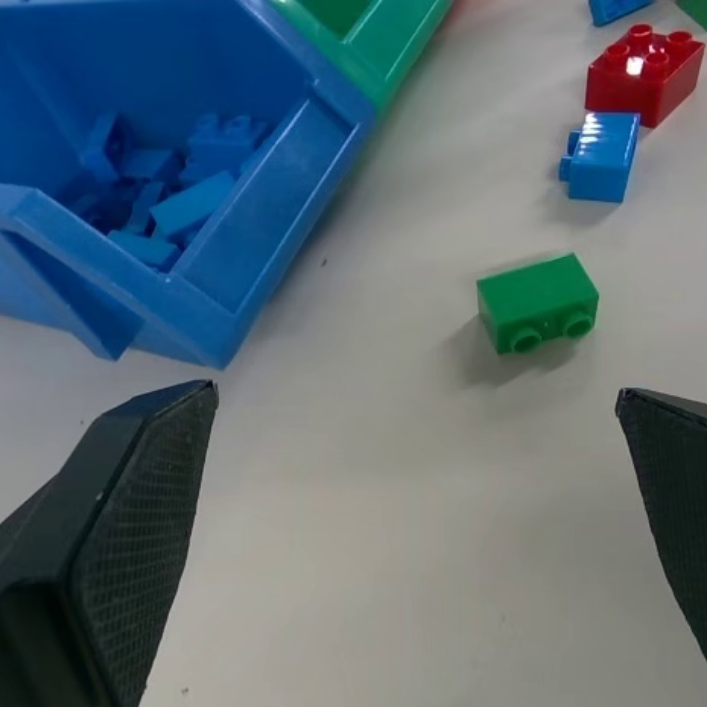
> right or left: where does the small blue block at (184, 212) have to go to get to the green block at (532, 304)?
Right
> Right or left? Which way must the small red studded plastic brick at (646, 72) be moved for it to appear horizontally centred in the photo?
Left
> Someone wants to drag the small blue studded plastic brick at (596, 166) to the small blue block at (184, 212). Do they drag it right or left in the picture?
Left
